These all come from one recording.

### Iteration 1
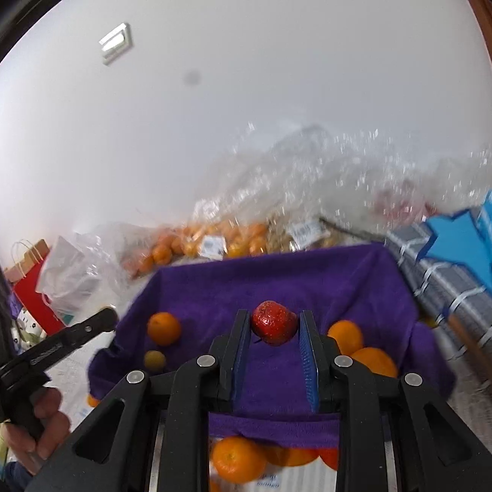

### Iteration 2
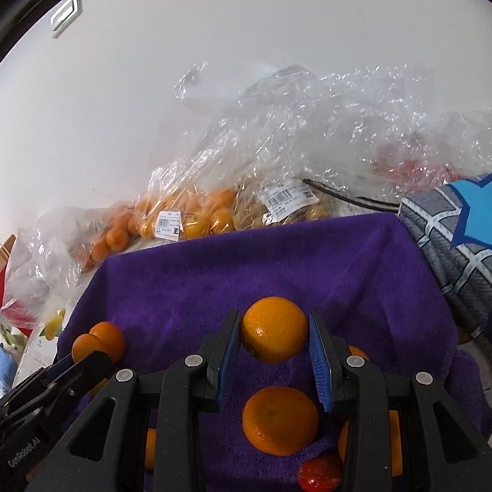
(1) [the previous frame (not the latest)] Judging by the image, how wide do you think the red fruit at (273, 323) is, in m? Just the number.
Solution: 0.024
